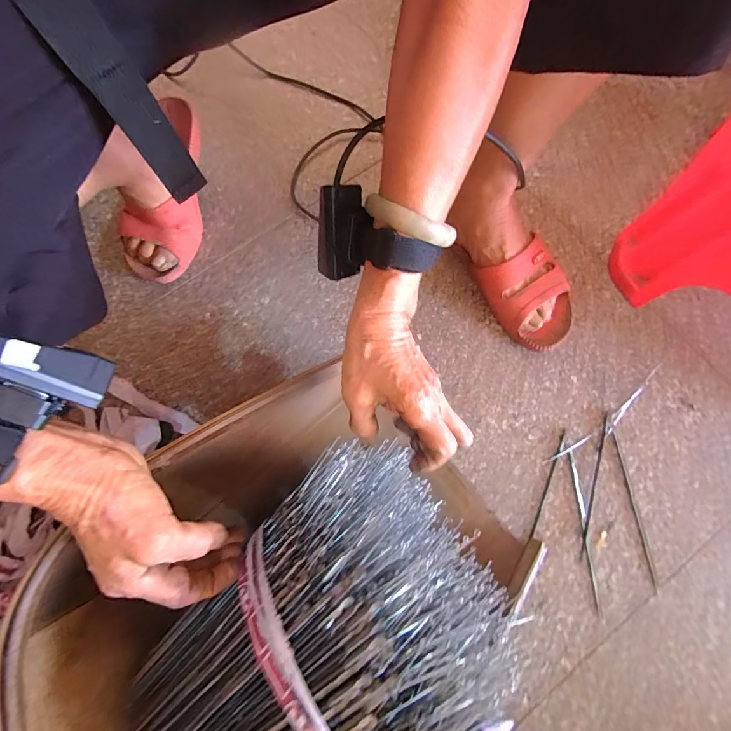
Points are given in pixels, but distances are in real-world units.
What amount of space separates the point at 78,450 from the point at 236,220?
37.9 centimetres

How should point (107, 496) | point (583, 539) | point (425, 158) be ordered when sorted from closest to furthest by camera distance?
point (107, 496)
point (425, 158)
point (583, 539)

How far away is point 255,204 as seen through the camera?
0.505 meters

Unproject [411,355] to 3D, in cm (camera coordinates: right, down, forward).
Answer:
(3.5, -0.8, 27.8)

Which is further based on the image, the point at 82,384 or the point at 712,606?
the point at 712,606

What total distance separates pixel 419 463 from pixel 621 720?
34.7 centimetres

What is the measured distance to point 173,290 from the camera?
469 mm

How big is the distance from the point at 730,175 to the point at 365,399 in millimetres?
431

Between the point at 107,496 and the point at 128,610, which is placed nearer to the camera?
the point at 107,496

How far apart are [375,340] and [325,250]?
0.087m

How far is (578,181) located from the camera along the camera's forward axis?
51.4 centimetres

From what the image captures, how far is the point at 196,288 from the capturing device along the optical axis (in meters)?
0.473

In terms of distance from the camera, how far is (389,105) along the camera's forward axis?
0.776ft

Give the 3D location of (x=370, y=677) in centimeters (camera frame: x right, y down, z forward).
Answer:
(0.3, 18.4, 21.4)

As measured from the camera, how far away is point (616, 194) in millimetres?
506

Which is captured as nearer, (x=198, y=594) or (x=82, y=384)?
(x=82, y=384)

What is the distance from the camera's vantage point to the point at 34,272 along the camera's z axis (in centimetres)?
26.9

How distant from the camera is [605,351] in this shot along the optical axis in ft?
1.467

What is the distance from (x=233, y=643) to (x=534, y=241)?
48.4cm

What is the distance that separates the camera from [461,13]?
0.183 metres

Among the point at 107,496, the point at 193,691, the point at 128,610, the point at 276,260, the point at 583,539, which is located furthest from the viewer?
the point at 276,260

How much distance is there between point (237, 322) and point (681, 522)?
0.561 m

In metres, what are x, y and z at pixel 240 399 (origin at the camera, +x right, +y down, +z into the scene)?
(-0.148, 0.040, 0.431)
